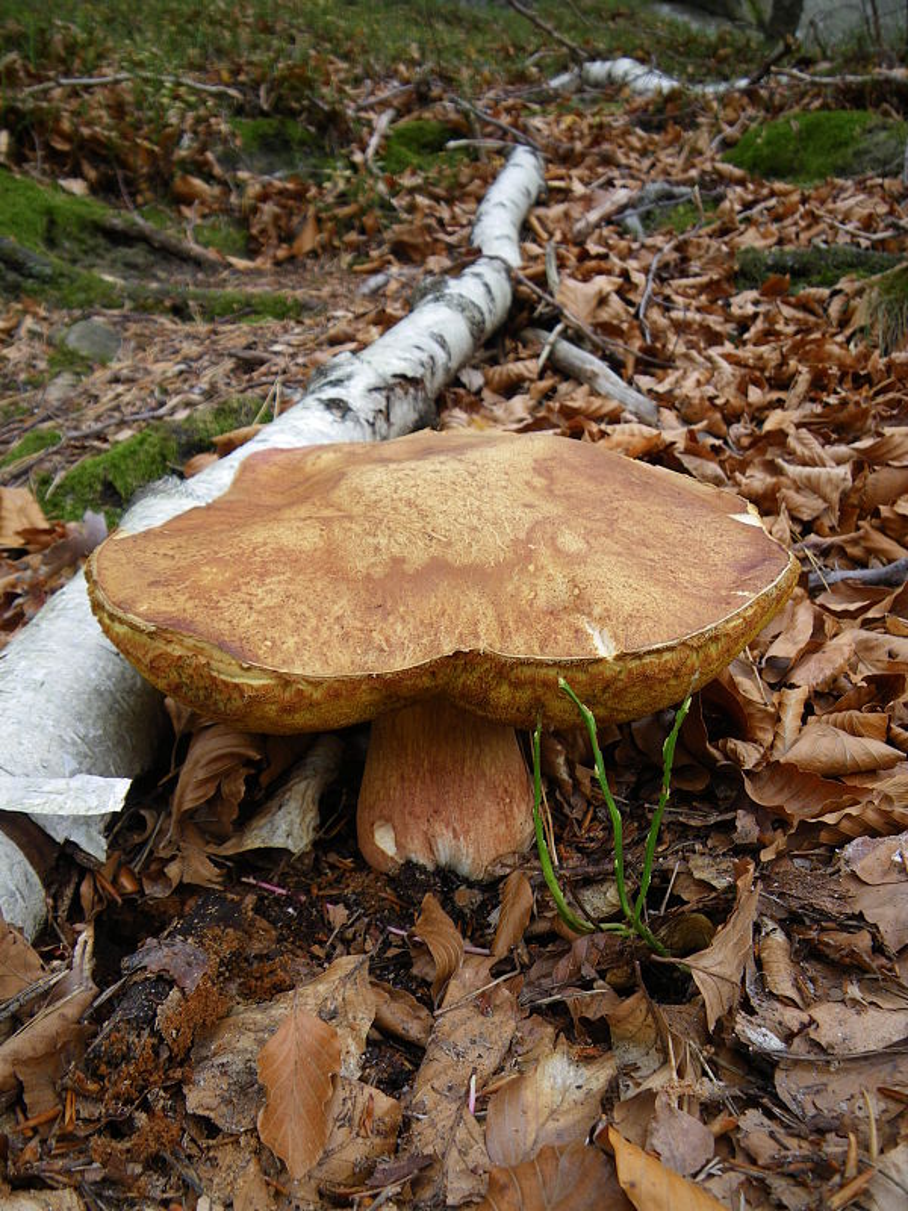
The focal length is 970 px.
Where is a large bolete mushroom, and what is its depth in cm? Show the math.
Position in the image: (439, 613)
Edges: (106, 631), (790, 589)
Size in the image = sqrt((790 - 106)**2 + (631 - 589)**2) = 685 px
True size ~ 20.8 cm
Depth = focal length * true size / size in the image = 970 * 20.8 / 685 = 29.5 cm
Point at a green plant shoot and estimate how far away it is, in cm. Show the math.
Position in the image: (618, 834)
Edges: (560, 677), (615, 931)
Size in the image = sqrt((615 - 560)**2 + (931 - 677)**2) = 260 px
True size ~ 7.3 cm
Depth = focal length * true size / size in the image = 970 * 7.3 / 260 = 27.2 cm
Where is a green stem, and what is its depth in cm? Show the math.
Position in the image: (607, 798)
Edges: (562, 677), (631, 919)
Size in the image = sqrt((631 - 562)**2 + (919 - 677)**2) = 252 px
True size ~ 6.9 cm
Depth = focal length * true size / size in the image = 970 * 6.9 / 252 = 26.6 cm
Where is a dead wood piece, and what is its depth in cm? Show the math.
Position in the image: (597, 376)
Edges: (525, 329), (657, 418)
Size in the image = sqrt((657 - 525)**2 + (418 - 329)**2) = 159 px
True size ~ 9.6 cm
Depth = focal length * true size / size in the image = 970 * 9.6 / 159 = 58.6 cm
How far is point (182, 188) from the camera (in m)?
0.975
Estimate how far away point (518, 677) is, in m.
0.277
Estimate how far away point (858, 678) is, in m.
0.366
